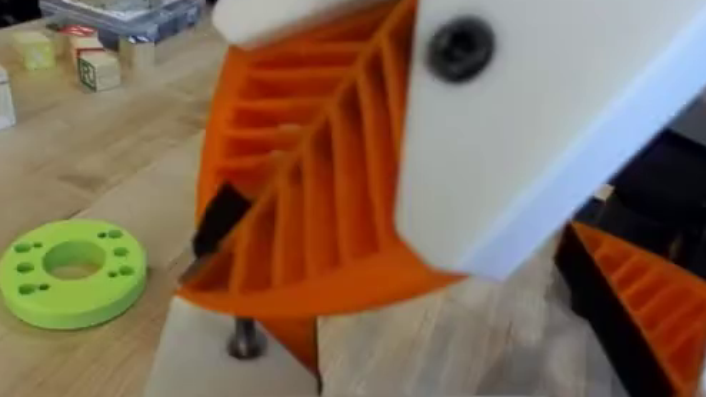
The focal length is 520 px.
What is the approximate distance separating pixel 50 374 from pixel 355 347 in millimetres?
186

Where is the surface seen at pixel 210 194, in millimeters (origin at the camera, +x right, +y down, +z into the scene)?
(-40, -1, 144)

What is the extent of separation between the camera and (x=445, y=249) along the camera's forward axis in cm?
9.1

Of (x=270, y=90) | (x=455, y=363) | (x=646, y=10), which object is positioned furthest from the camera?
(x=455, y=363)

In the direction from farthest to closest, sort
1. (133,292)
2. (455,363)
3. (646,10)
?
1. (455,363)
2. (133,292)
3. (646,10)

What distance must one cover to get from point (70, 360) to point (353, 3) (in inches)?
10.79

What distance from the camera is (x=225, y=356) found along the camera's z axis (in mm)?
135

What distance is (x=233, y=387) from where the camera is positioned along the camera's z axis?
10.8 cm

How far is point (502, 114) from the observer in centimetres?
8.9

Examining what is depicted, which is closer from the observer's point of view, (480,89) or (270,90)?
(480,89)

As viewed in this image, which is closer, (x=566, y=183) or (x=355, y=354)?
(x=566, y=183)

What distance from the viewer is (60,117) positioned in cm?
48.8

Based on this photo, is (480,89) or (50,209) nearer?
(480,89)

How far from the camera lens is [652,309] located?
185 millimetres

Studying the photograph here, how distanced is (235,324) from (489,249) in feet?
0.28

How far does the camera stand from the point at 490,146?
89mm

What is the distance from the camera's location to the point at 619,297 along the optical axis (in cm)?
18.8

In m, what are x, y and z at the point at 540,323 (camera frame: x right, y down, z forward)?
(0.146, 0.098, 0.415)

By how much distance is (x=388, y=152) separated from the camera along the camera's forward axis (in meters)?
0.11

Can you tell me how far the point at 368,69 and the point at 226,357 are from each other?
0.08 m

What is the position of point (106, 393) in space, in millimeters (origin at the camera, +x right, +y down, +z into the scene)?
(-139, 110, 280)

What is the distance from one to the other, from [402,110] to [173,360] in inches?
3.08
